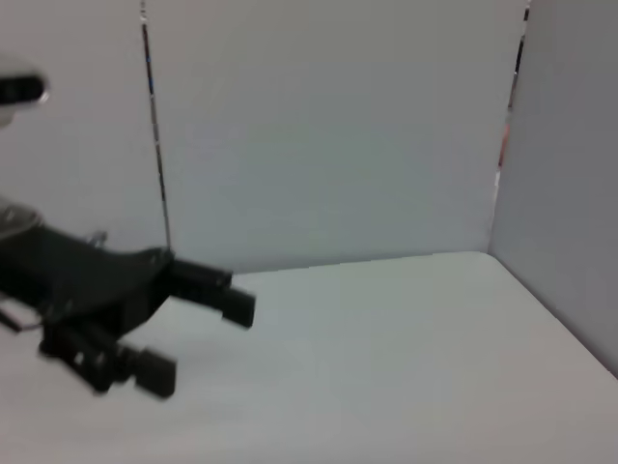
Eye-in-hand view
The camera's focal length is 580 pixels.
The distance between the lens and the point at (291, 292) is 0.663 m.
Of the point at (479, 196) and the point at (395, 37), the lower depth value goes to the point at (395, 37).
From the viewpoint of this photo, the point at (383, 321) is 0.619 m away.
